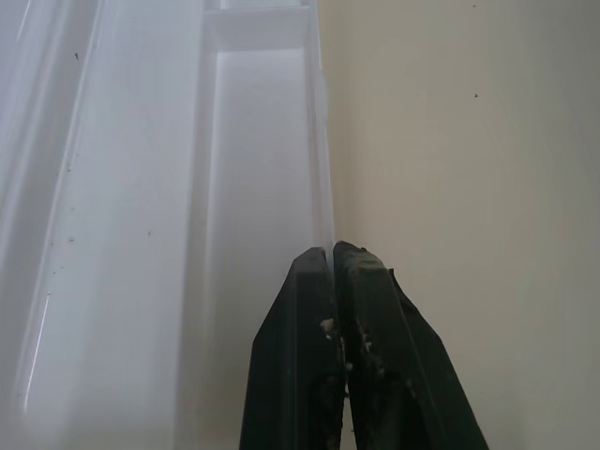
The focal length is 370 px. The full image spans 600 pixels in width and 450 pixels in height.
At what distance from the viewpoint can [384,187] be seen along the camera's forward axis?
0.409 ft

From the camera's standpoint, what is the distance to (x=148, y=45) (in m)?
0.132

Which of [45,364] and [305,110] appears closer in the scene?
[45,364]

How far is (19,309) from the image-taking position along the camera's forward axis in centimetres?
10.5

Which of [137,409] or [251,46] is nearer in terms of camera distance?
[137,409]

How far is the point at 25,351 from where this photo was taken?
4.00 inches

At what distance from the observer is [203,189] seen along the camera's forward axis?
11.9 cm

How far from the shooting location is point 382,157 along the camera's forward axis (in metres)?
0.128

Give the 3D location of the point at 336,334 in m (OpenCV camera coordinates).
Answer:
(0.006, 0.018, 0.063)

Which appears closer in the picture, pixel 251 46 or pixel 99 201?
pixel 99 201

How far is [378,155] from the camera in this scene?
0.128 metres

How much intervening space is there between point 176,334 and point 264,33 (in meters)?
0.109

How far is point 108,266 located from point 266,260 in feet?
0.153

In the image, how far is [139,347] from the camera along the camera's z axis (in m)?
0.102

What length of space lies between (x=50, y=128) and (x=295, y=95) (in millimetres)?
82

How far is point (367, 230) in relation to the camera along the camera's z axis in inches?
4.74

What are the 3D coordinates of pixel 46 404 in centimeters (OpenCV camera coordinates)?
(-6.7, 4.7, 9.8)

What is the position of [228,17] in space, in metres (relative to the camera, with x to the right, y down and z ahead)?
(-0.026, -0.077, 0.134)

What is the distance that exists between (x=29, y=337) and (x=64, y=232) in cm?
3.1

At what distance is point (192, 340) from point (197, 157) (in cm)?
5.8

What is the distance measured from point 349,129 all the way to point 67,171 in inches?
3.67
